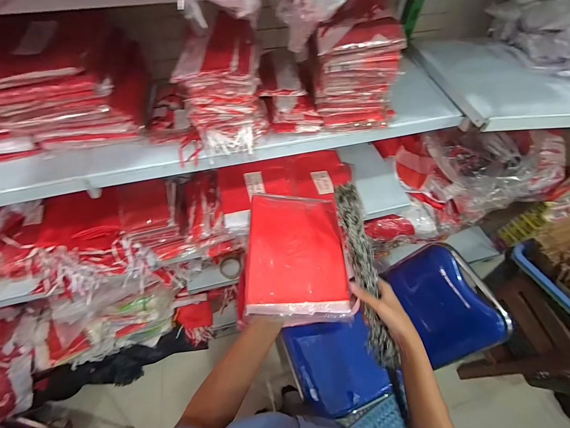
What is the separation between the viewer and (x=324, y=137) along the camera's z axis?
589mm

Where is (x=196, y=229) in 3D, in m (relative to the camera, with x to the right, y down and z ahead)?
(-0.259, 0.045, 0.769)

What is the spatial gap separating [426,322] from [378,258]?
0.392m

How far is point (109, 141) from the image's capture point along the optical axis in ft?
1.768

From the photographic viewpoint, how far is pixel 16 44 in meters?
0.454

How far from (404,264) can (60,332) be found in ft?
4.513

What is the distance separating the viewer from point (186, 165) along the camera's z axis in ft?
1.797

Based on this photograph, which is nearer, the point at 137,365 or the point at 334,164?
the point at 334,164

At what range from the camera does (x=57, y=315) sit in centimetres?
101.3

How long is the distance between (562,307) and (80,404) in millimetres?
1924

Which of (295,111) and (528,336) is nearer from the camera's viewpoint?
(295,111)

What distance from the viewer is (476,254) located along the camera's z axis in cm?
157.8

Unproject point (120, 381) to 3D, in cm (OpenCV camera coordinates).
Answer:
(-76.1, 77.6, 121.0)

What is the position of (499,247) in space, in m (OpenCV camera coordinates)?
(1.253, 0.194, 1.532)

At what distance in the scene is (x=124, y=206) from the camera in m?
0.735

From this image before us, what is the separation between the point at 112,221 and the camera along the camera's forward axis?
715 mm

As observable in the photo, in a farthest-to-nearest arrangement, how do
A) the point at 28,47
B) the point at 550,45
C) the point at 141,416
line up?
the point at 141,416 > the point at 550,45 > the point at 28,47

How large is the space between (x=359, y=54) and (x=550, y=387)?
1.706 meters

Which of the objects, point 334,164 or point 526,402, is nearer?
point 334,164

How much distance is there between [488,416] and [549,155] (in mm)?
1254

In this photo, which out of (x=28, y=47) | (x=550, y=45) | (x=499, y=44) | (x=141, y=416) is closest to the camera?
(x=28, y=47)

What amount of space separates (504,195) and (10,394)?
2046 millimetres

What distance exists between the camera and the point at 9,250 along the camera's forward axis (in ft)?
2.387
